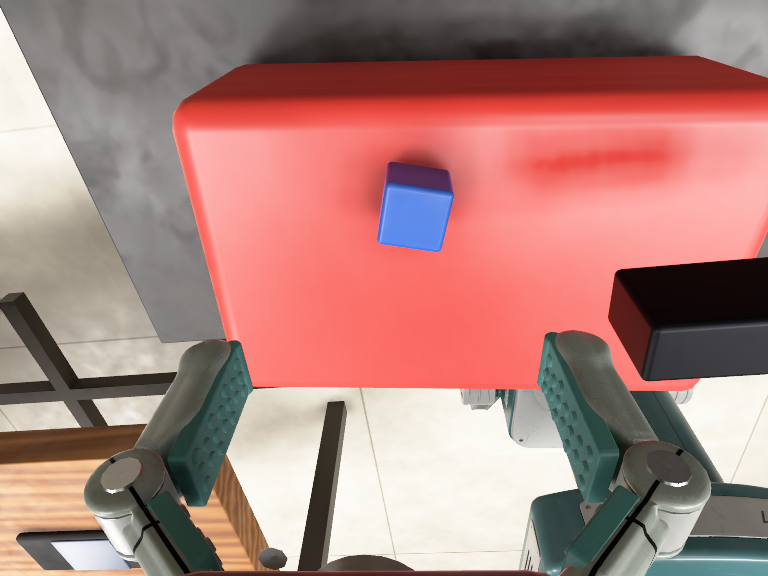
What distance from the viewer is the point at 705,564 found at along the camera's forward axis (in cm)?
43.8

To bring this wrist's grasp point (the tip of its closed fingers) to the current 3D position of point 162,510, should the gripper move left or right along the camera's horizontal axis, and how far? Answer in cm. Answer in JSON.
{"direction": "left", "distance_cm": 3.8}

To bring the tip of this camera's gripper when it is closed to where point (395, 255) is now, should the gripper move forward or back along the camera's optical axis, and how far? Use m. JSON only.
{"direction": "forward", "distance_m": 0.106}

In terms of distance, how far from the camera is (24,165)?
1.14m

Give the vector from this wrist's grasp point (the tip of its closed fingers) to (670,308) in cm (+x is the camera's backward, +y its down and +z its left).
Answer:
(-1.1, -1.2, -7.4)

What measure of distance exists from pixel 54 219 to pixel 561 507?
1.29 metres

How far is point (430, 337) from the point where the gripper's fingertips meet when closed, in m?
0.13

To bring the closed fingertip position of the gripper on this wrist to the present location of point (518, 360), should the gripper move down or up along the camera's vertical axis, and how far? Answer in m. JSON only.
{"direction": "down", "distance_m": 0.021}

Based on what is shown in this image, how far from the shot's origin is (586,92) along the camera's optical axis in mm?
192

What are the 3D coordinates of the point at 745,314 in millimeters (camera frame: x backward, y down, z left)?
(-125, 7, -92)

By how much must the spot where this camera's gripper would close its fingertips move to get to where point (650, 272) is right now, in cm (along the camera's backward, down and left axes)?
(-2.6, -2.2, -7.7)

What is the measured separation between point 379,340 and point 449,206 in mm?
95

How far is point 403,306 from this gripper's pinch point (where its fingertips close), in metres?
0.12

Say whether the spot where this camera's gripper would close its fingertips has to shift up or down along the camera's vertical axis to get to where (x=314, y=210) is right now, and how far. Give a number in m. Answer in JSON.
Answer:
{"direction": "up", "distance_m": 0.051}

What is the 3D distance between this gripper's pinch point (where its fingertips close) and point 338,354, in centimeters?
14.4

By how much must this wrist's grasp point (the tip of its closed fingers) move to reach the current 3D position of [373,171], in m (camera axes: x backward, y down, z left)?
(-0.084, -0.065, 0.006)

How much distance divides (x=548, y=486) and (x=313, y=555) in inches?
37.57

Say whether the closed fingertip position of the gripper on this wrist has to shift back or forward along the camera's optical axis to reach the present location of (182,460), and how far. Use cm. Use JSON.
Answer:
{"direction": "back", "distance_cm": 3.1}

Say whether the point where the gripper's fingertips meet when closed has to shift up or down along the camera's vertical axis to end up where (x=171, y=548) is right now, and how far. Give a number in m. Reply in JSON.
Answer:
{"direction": "down", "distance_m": 0.022}

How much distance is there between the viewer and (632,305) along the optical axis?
13.7 centimetres
